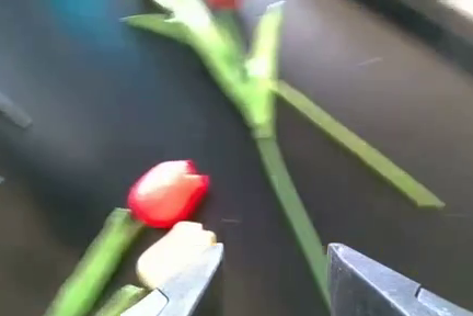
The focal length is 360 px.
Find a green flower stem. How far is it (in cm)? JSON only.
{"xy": [81, 290], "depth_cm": 21.8}
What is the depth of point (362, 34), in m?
0.277
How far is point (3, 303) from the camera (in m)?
0.233
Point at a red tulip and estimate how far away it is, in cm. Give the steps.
Position in the image: (169, 191)
Opposite edges: (141, 220), (194, 167)
Size in pixels = sqrt((194 - 141)**2 + (220 - 167)**2) = 75 px
Real size ~ 4.7 cm
Distance = focal length * real size / size in pixels = 360 * 4.7 / 75 = 22.6 cm
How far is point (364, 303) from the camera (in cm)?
8.0
